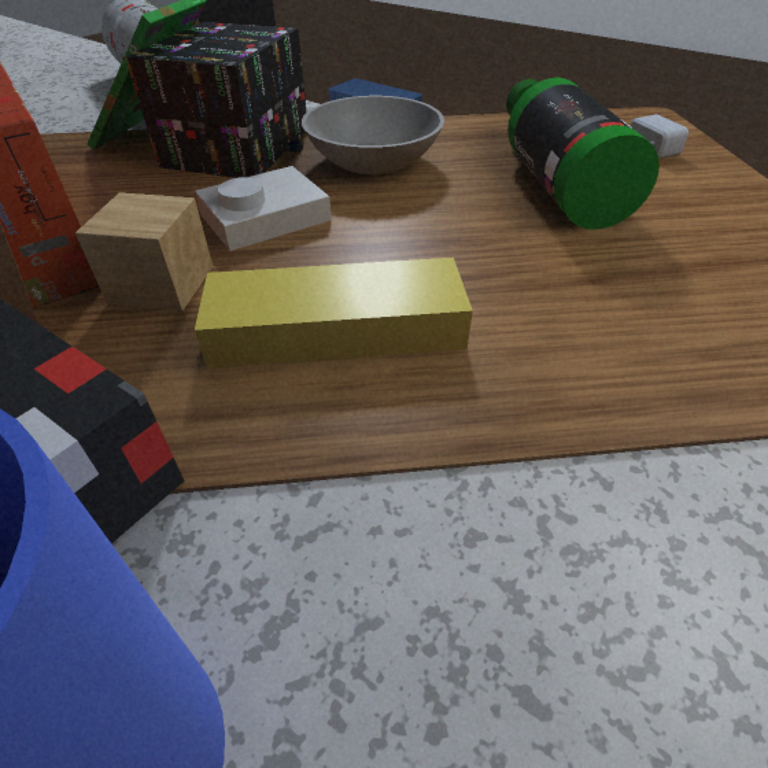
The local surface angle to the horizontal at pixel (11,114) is 0°.
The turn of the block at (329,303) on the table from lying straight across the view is 6°.
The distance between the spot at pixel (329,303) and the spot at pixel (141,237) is 93 mm.
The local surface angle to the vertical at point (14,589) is 89°.
